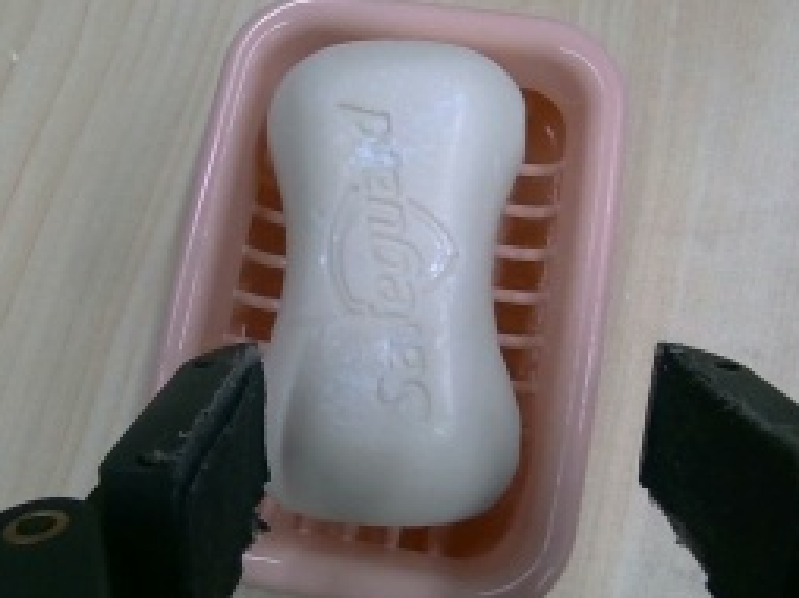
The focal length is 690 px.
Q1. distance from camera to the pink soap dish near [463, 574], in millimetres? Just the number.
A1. 128

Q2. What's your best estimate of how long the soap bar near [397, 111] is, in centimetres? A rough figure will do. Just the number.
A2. 9

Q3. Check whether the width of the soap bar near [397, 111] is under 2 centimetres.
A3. no

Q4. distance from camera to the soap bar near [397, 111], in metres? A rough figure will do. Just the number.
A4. 0.12

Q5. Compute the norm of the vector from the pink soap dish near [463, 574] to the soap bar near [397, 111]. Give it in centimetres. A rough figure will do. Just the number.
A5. 9

